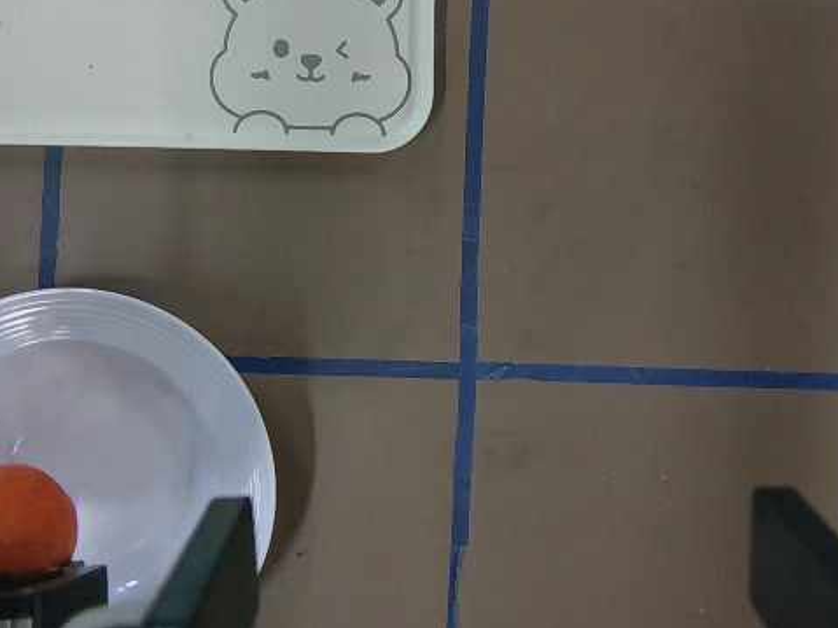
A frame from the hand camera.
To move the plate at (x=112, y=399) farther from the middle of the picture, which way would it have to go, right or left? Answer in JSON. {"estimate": "left"}
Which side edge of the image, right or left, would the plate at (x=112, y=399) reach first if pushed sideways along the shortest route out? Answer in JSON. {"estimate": "left"}
